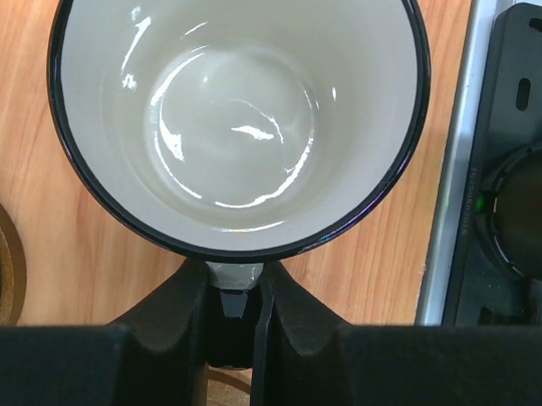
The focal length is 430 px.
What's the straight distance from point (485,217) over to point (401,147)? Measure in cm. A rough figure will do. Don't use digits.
thirteen centimetres
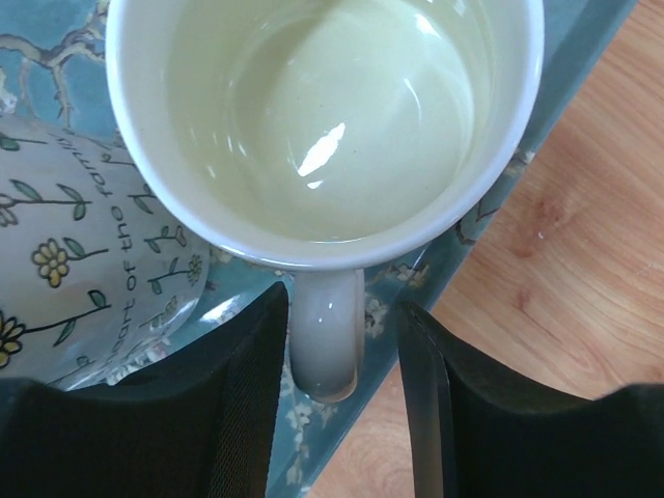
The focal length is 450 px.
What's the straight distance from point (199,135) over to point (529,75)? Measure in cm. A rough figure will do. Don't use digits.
eight centimetres
